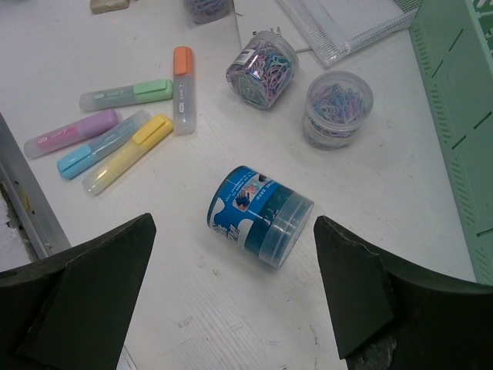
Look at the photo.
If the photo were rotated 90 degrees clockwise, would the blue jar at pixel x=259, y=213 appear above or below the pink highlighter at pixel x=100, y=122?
below
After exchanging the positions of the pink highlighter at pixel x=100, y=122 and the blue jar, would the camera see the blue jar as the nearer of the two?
no
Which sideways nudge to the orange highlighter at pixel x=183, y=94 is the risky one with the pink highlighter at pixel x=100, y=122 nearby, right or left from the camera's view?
left
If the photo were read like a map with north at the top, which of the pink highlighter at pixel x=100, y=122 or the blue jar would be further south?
the blue jar
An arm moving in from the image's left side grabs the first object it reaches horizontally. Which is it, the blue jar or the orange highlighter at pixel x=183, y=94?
the orange highlighter
